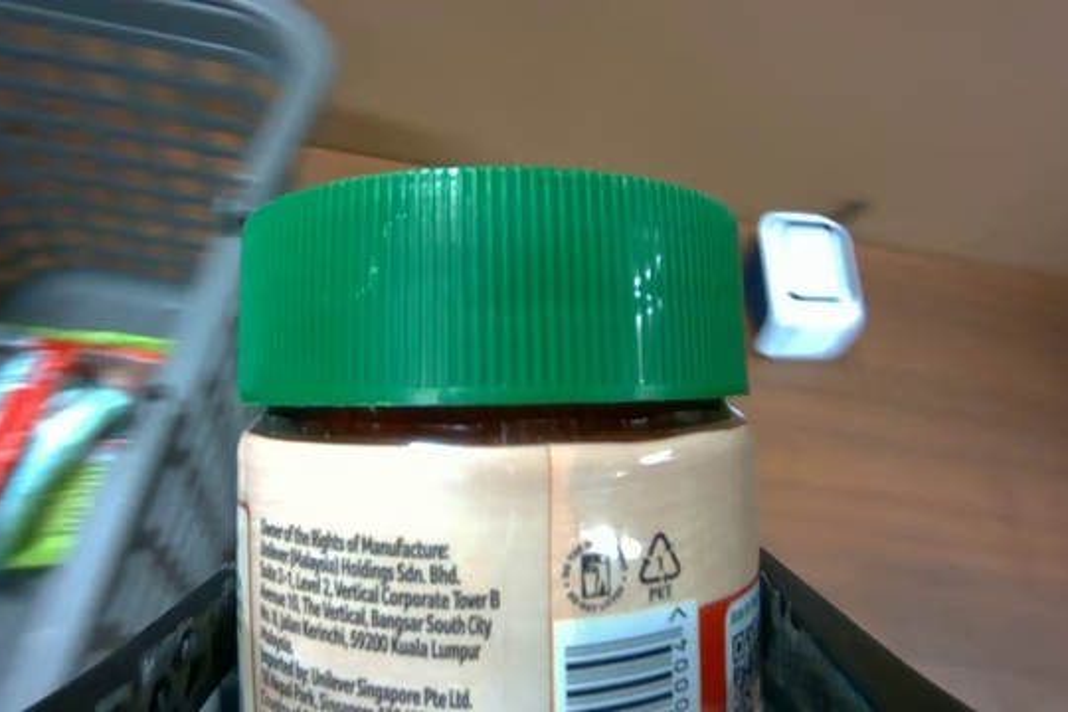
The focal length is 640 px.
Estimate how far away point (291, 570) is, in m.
0.067
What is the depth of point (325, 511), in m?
0.065
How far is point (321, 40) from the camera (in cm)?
32.5
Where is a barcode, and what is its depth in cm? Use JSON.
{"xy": [627, 653], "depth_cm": 6.2}
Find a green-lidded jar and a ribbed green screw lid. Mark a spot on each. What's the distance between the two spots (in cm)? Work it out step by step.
Green-lidded jar: at (499, 483), depth: about 6.1 cm
Ribbed green screw lid: at (455, 285), depth: about 6.3 cm
Difference in the image plane: about 1.9 cm
Depth difference = 6.3 - 6.1 = 0.2 cm
Distance = sqrt(difference in the image plane^2 + depth difference^2) = sqrt(1.9^2 + 0.2^2) = 1.9 cm
